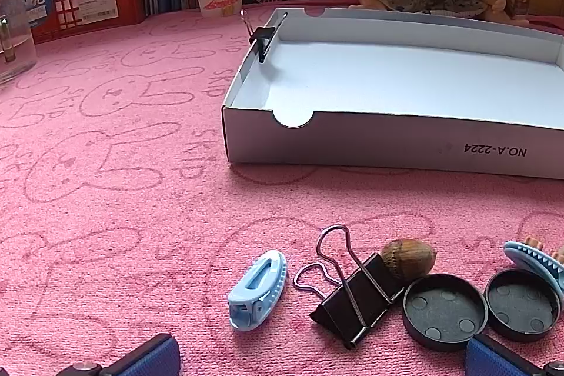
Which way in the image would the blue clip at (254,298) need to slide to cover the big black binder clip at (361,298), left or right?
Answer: right
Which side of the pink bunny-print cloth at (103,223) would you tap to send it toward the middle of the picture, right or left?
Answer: left
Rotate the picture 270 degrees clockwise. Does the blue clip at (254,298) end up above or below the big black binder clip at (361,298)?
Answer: below
